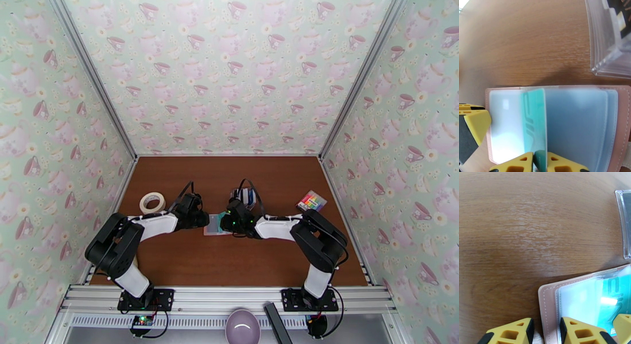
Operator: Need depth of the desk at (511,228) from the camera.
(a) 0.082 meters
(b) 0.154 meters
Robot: a
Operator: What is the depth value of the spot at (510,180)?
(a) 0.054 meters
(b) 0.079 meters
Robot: b
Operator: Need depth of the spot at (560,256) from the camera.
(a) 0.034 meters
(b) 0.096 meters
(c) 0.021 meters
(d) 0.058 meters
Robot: b
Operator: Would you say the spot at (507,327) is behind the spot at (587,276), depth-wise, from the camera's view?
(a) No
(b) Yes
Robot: a
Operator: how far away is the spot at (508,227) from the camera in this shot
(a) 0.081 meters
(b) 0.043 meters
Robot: a
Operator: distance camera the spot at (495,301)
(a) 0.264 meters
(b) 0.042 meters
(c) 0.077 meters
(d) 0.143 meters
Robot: c
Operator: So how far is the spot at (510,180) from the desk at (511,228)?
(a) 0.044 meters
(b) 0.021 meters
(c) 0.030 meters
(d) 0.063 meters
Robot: a
